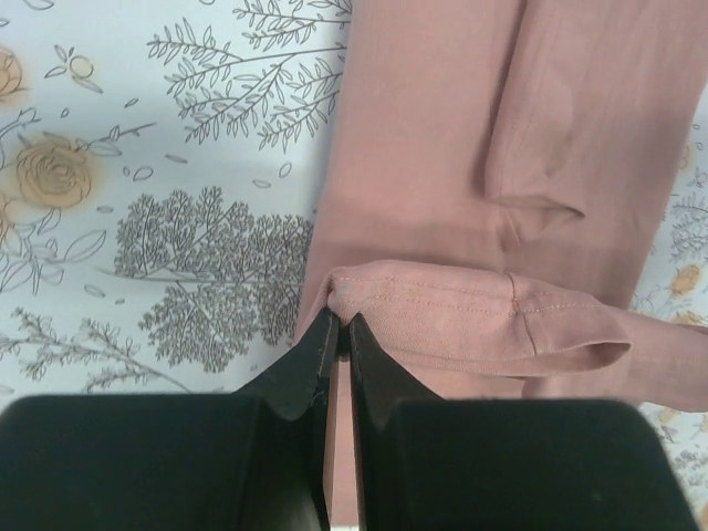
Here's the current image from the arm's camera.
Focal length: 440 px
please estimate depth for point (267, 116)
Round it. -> It's roughly 0.19 m from the lens.
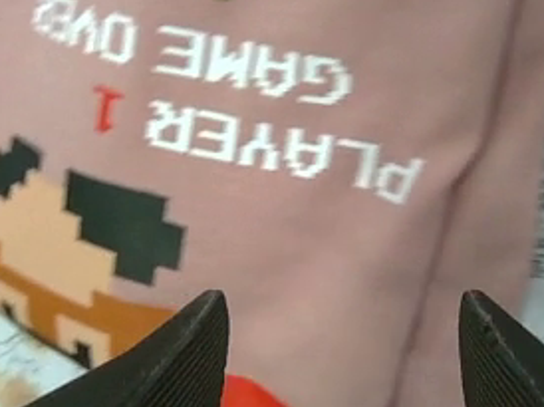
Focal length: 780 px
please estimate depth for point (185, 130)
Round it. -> It's roughly 0.22 m from the lens.
